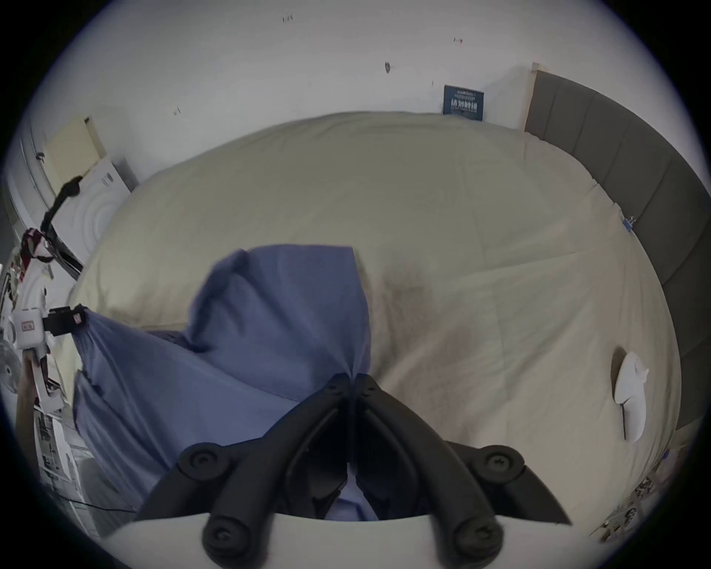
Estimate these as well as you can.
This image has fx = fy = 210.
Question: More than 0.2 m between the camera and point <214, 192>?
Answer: Yes.

